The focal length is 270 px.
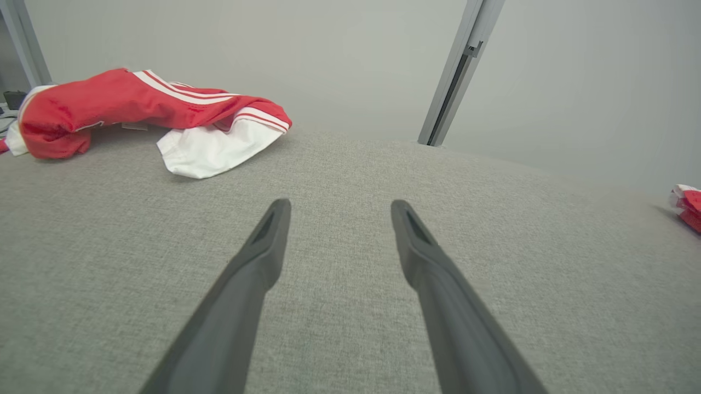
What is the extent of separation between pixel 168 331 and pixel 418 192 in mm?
239

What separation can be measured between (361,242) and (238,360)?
0.162 meters

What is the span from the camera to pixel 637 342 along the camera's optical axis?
0.606ft

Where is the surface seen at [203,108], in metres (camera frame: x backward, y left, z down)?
(-0.308, 0.169, -0.094)

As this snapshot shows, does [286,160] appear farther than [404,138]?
No

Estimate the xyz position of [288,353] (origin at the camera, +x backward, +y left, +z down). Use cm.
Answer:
(-14.9, 3.4, 9.3)

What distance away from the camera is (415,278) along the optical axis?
79 millimetres

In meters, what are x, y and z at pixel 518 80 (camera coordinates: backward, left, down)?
(-0.633, -0.404, -0.262)

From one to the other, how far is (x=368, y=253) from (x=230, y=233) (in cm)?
10.8

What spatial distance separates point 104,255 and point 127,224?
1.17 inches

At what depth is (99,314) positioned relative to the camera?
0.148 meters

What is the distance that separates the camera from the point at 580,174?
2.527 ft

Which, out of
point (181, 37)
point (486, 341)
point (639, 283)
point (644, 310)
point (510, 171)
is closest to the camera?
point (486, 341)

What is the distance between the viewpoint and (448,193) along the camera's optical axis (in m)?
0.299

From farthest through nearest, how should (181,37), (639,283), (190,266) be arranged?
(181,37) → (639,283) → (190,266)

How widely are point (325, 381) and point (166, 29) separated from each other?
771 mm

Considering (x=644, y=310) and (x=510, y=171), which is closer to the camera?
(x=644, y=310)

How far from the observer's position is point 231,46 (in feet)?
2.017

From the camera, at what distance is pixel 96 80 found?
0.292 meters

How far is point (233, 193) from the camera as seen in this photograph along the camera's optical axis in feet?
0.798

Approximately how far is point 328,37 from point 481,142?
1.573 ft

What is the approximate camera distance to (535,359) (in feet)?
0.547
